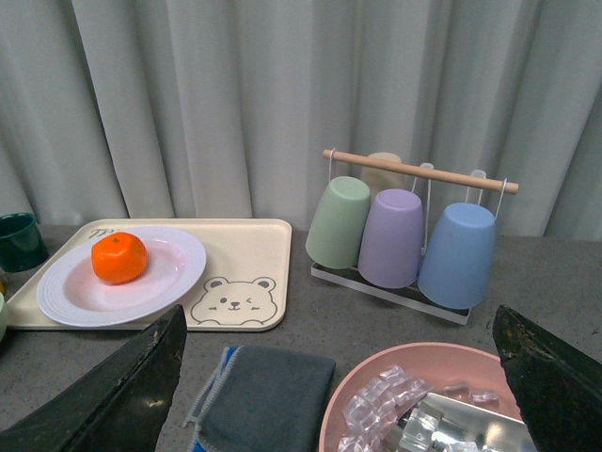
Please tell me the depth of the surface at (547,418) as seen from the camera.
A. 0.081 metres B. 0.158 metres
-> A. 0.081 metres
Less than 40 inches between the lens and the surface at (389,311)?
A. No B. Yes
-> B. Yes
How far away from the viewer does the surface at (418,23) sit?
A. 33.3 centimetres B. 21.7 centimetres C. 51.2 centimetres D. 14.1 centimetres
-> C. 51.2 centimetres
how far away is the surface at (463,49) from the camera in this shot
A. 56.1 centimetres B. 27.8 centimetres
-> A. 56.1 centimetres
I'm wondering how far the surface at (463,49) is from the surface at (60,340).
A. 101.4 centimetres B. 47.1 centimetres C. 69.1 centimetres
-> C. 69.1 centimetres
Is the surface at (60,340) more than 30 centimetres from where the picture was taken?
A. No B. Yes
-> B. Yes
